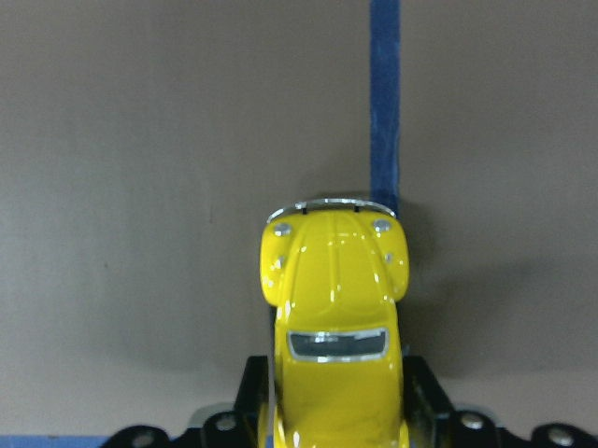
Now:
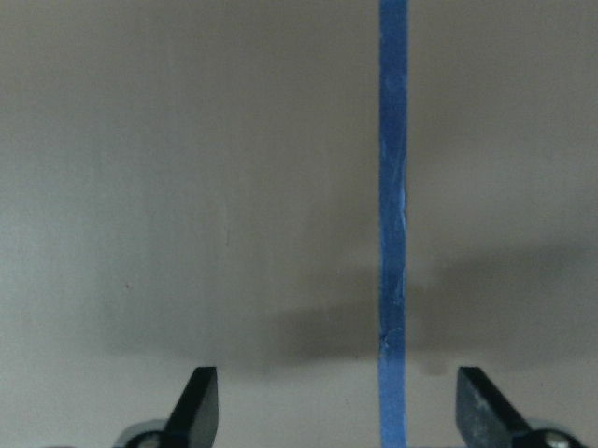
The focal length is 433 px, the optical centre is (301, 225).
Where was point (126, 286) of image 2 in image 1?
[106, 264]
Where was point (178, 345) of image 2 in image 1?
[161, 327]
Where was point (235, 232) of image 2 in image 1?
[221, 208]
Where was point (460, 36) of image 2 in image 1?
out of view
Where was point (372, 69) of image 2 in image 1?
[363, 37]
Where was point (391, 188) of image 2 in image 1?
[382, 162]
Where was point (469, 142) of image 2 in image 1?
[463, 114]
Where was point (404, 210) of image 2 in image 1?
[395, 185]
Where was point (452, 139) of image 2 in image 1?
[446, 111]
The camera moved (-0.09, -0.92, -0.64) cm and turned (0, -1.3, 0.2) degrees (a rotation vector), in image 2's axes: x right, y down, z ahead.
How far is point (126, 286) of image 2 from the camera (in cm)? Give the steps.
Same point in image 1: (106, 264)
Lens distortion: small
Without the rotation = (106, 264) rotated by (0, 1.3, -0.2) degrees = (118, 264)
Shift in y = 264 - 286 = -22 px
Pixels from centre = 264 - 225 = 39 px
Depth = (focal length · move down - pixels from centre · move ahead) / shift = (433 · (-0.92) - 39 · (-0.64)) / (-22) = (-398.36 - (-24.96)) / (-22) = -373.4 / (-22) = 17.0 cm
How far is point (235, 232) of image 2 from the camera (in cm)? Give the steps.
Same point in image 1: (221, 208)
Lens distortion: small
Without the rotation = (221, 208) rotated by (0, 1.3, -0.2) degrees = (231, 208)
Shift in y = 208 - 232 = -24 px
Pixels from centre = 208 - 225 = -17 px
Depth = (focal length · move down - pixels from centre · move ahead) / shift = (433 · (-0.92) - (-17) · (-0.64)) / (-24) = (-398.36 - 10.88) / (-24) = -409.24 / (-24) = 17.1 cm
